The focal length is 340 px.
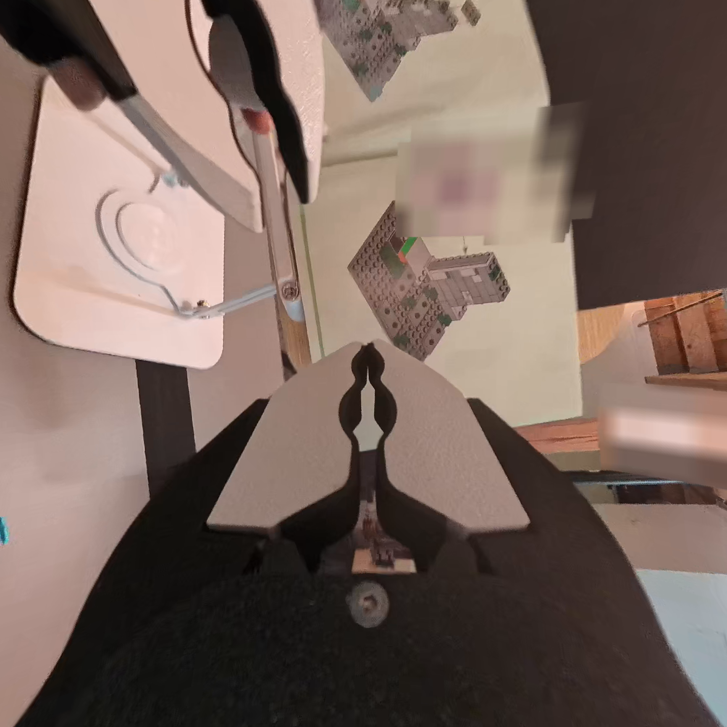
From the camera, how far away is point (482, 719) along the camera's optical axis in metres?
0.039

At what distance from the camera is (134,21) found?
8.9 cm

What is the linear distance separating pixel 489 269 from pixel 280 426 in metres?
0.183

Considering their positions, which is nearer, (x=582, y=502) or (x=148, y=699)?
(x=148, y=699)

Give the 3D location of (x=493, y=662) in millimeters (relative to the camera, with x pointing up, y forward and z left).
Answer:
(-39, 43, -17)

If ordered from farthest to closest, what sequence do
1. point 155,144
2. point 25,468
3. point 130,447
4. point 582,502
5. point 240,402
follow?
point 240,402, point 130,447, point 25,468, point 155,144, point 582,502

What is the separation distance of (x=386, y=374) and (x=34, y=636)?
0.282 metres

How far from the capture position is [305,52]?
4.74 inches

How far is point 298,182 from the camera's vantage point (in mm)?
147

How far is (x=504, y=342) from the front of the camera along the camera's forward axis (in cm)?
22.2

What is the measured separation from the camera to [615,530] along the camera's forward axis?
4.209 metres

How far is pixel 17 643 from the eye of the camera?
0.661 feet

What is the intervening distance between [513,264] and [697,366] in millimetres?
6367

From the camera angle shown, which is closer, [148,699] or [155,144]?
[148,699]

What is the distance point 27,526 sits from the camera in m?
0.213

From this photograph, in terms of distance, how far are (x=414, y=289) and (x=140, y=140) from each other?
0.311m

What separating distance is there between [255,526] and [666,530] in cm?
575.0

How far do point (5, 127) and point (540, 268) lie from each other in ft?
1.229

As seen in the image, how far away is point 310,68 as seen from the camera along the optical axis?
0.406 ft

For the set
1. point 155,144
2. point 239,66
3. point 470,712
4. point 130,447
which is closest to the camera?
point 470,712

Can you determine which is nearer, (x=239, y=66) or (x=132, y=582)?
(x=132, y=582)

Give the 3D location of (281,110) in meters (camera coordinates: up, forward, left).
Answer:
(0.095, 0.128, 0.031)

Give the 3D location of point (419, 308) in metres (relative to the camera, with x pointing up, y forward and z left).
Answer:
(0.036, 0.219, -0.037)
